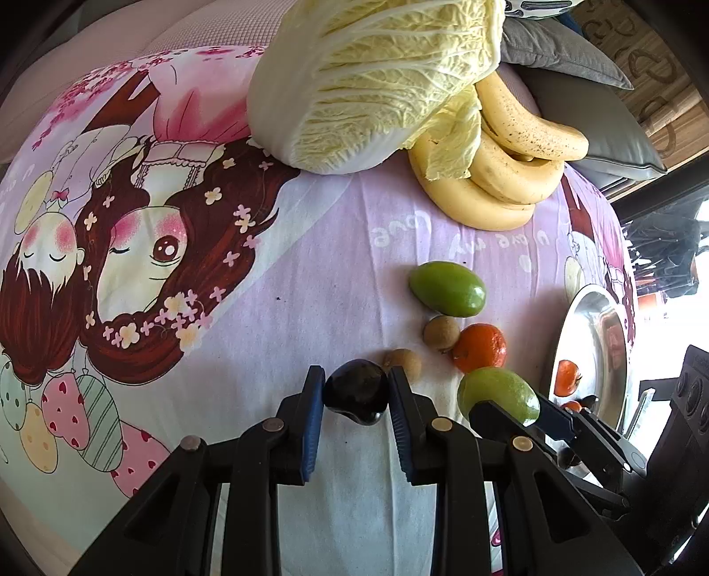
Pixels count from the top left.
Q: Looking at this photo, what's the depth of the slippery dark cherry near (x=357, y=391)?
A: It's roughly 0.110 m from the lens.
Q: What depth would a depth sensor at the camera report for the spot at pixel (x=426, y=445)?
A: Depth: 0.074 m.
Q: What is the Euclidean distance between the spot at pixel (x=410, y=353) and the slippery dark cherry near (x=357, y=391)?
A: Somewhere around 0.070 m.
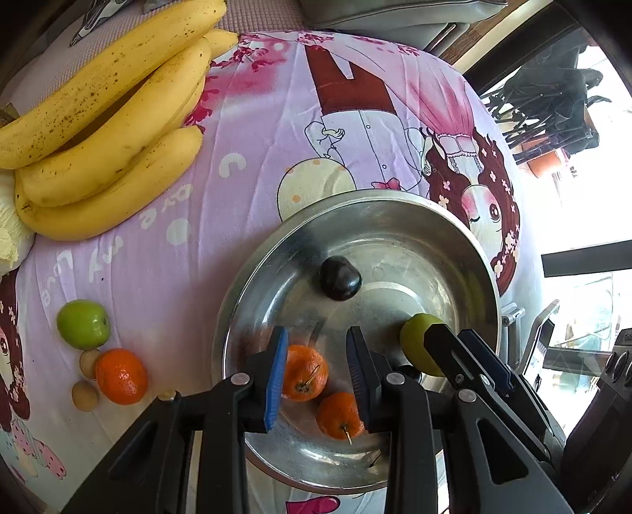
Q: Looking at this photo, what's the depth of the spot at pixel (x=367, y=170)?
A: It's roughly 0.199 m from the lens.
Q: What depth would a depth sensor at the camera report for the spot at pixel (x=217, y=137)?
A: Depth: 0.170 m.
Q: What is the Euclidean distance between the dark round fruit near (x=340, y=282) and the steel bowl near (x=395, y=197)?
A: Somewhere around 0.067 m.
